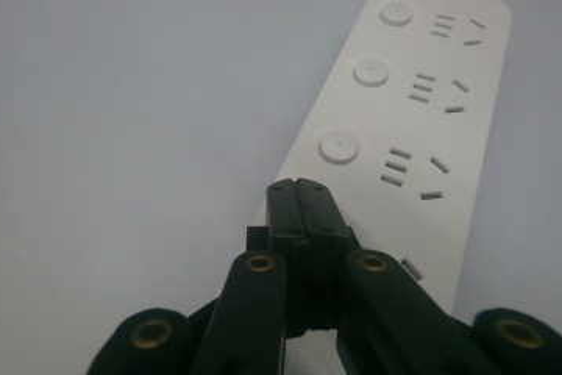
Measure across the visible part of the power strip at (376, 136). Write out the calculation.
Actual span ≈ 6.4 cm
Edges: (306, 122), (482, 158)
Span in pixels = √((482 - 306)² + (158 - 122)²) = 180 px
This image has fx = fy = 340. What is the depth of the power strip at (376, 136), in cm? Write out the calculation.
Distance = focal length × actual span / span in pixels = 340 × 6.4 / 180 = 12.1 cm
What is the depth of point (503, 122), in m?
0.166
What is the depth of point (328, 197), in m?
0.090
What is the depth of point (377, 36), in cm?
15.2
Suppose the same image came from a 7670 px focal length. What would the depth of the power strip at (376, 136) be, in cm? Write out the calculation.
Distance = focal length × actual span / span in pixels = 7670 × 6.4 / 180 = 272.7 cm
